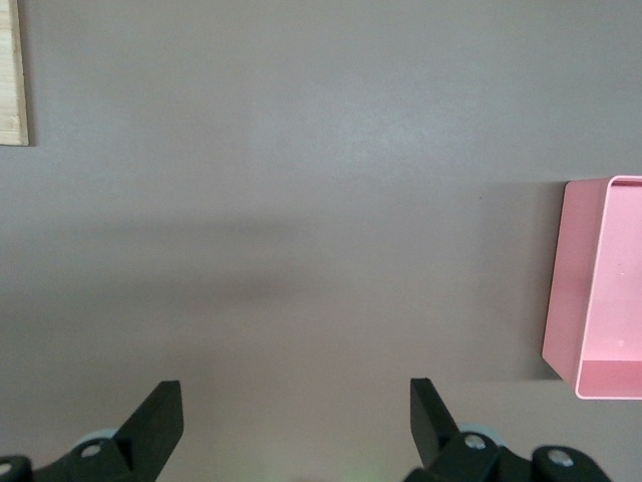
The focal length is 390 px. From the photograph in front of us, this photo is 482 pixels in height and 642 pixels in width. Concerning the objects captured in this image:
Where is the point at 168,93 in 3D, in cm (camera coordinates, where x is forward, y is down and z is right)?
(56.4, -21.7, -22.7)

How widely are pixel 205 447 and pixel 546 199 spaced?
0.70m

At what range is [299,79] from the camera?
0.56m

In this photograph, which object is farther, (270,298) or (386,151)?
(270,298)

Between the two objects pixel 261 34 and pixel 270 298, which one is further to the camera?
pixel 270 298

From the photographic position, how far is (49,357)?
63.8cm

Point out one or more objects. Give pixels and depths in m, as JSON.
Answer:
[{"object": "pink bin", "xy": [602, 291], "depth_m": 0.632}]

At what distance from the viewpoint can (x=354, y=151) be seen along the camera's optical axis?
0.58 m

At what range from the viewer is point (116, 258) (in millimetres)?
609

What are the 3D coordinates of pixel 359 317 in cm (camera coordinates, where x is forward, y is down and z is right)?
(63.6, 12.3, 5.9)

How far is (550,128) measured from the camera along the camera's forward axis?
1.920 ft

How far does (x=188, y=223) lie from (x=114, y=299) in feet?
0.58

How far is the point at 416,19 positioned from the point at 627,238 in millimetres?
477

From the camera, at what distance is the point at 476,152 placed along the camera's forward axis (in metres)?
0.59

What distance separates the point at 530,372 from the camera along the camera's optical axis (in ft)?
2.17

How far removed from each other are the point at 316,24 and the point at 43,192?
1.574 feet

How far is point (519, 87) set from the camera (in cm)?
57.3
